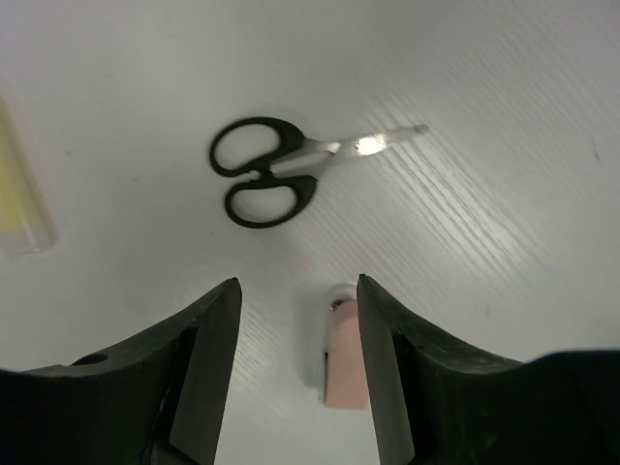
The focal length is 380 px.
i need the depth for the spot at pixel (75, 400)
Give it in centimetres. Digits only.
4.8
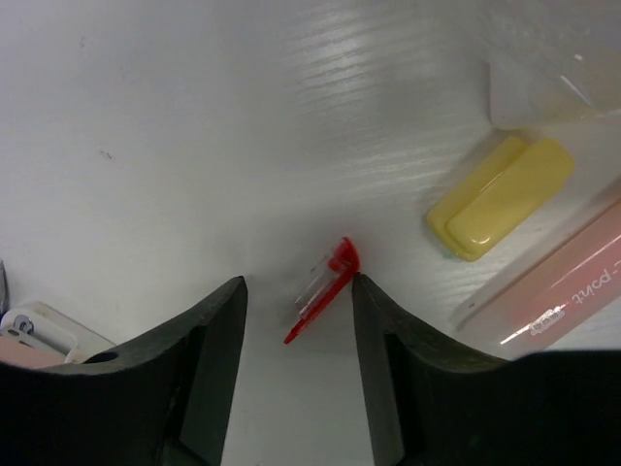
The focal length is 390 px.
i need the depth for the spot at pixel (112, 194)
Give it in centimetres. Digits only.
15.9
